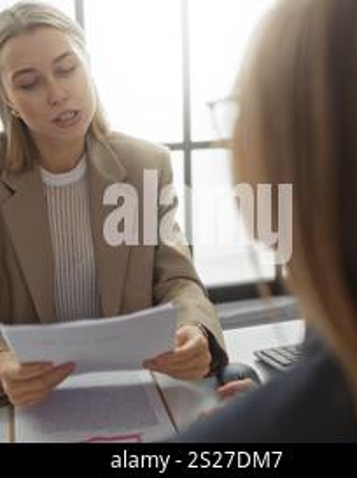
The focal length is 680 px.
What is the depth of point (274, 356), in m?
1.03
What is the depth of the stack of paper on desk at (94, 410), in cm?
87.0
